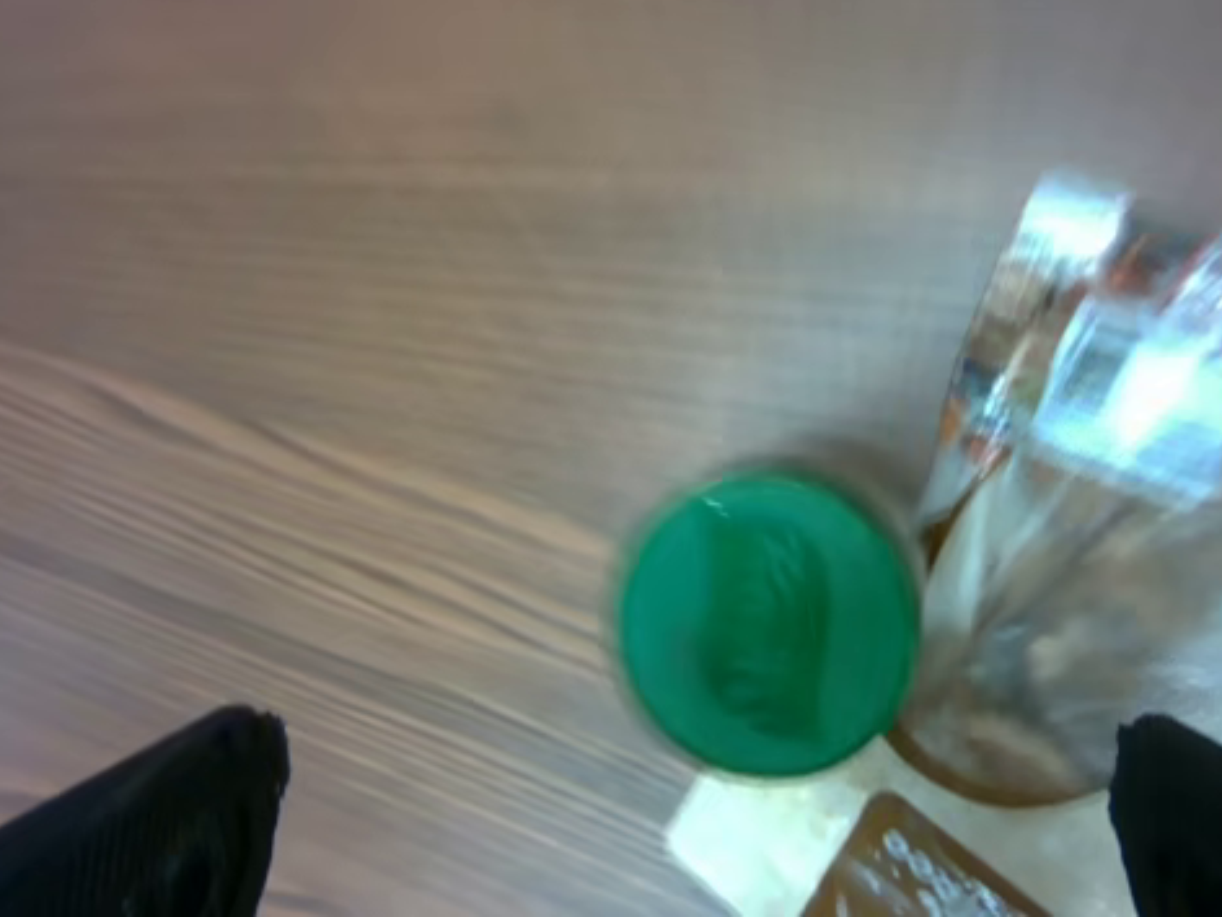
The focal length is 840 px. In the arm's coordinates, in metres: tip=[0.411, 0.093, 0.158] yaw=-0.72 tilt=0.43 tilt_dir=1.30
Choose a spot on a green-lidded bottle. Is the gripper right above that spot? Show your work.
Green-lidded bottle: at (770, 578)
Where the gripper would land: (790, 606)
Gap right in the image ≈ -0.004 m
Gap up in the image ≈ 0.006 m
Image right, in the arm's axes = (cos(yaw), sin(yaw)) = (cos(-0.72), sin(-0.72)) = (0.752, -0.659)
Image up, in the arm's axes = (-sin(yaw), cos(yaw)) = (0.659, 0.752)
Move = gap right * image right + gap up * image up = -0.004 * (0.752, -0.659) + 0.006 * (0.659, 0.752) = (0.001, 0.007) m
Target = tip + move = (0.411, 0.093) + (0.001, 0.007) = (0.412, 0.100) m
Distance to move = sqrt(0.001^2 + 0.007^2) = 0.007 m
Lined up (within 0.02 m)? 0.007 < 0.02, so yes
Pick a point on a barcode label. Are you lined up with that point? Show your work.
Barcode label: at (1150, 410)
Where the gripper would land: (790, 606)
Gap right in the image ≈ 0.082 m
Gap up in the image ≈ 0.040 m
Image right, in the arm's axes = (cos(yaw), sin(yaw)) = (cos(-0.72), sin(-0.72)) = (0.752, -0.659)
Image up, in the arm's axes = (-sin(yaw), cos(yaw)) = (0.659, 0.752)
Move = gap right * image right + gap up * image up = 0.082 * (0.752, -0.659) + 0.040 * (0.659, 0.752) = (0.088, -0.024) m
Target = tip + move = (0.411, 0.093) + (0.088, -0.024) = (0.499, 0.069) m
Distance to move = sqrt(0.088^2 + (-0.024)^2) = 0.091 m
Lined up (within 0.02 m)? 0.091 >= 0.02, so no
